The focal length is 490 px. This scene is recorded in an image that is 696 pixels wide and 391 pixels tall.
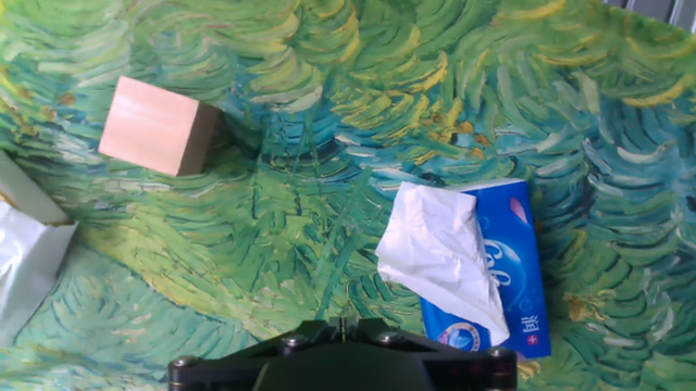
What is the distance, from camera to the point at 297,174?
0.420 m

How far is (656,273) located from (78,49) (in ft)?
1.724

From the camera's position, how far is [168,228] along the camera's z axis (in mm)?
421

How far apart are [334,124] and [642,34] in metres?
0.270

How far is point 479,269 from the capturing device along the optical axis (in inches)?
14.47

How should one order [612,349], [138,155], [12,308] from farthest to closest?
[612,349] → [12,308] → [138,155]

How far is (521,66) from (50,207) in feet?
1.338

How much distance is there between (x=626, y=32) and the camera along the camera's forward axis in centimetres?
41.5

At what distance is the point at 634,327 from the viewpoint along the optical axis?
42.7 centimetres

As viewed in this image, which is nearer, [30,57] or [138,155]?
[138,155]

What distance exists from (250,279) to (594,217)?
0.300 metres

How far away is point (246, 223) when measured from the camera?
0.421 m

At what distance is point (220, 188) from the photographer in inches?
16.54

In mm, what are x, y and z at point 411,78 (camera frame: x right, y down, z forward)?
(51, -95, 416)

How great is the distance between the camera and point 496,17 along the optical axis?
0.413 metres

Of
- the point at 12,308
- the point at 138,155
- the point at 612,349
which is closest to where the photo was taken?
the point at 138,155

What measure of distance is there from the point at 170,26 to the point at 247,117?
9.8cm

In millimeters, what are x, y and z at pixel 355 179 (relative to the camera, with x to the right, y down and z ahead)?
(3, -10, 420)

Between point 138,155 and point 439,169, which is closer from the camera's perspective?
point 138,155

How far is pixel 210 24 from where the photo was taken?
1.351 ft

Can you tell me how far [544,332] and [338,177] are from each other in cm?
20.5

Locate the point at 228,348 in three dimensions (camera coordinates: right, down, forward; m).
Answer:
(-0.105, 0.135, 0.424)

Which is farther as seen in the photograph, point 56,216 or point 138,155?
point 56,216
